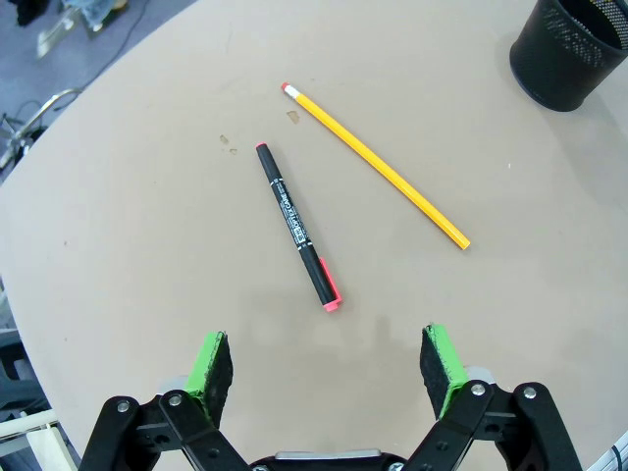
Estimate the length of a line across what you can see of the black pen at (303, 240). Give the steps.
Actual span ≈ 13.3 cm
Edge pixels: (259, 143), (335, 309)
Span in pixels = √((335 - 259)² + (309 - 143)²) = 183 px
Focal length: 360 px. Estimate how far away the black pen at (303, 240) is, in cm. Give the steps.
Depth = focal length × actual span / span in pixels = 360 × 13.3 / 183 = 26.2 cm
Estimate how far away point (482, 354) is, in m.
0.226
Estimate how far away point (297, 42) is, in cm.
27.6
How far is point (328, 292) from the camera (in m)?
0.239
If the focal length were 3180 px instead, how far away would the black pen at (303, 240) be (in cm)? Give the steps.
Depth = focal length × actual span / span in pixels = 3180 × 13.3 / 183 = 231.1 cm
